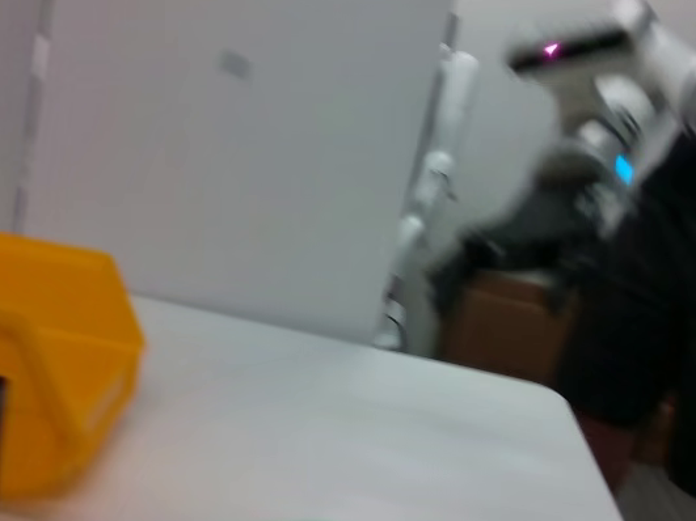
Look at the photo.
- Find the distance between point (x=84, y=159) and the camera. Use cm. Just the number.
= 82.8
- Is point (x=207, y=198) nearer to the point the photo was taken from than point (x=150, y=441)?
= nope
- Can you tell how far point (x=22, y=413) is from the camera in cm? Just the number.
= 42.4
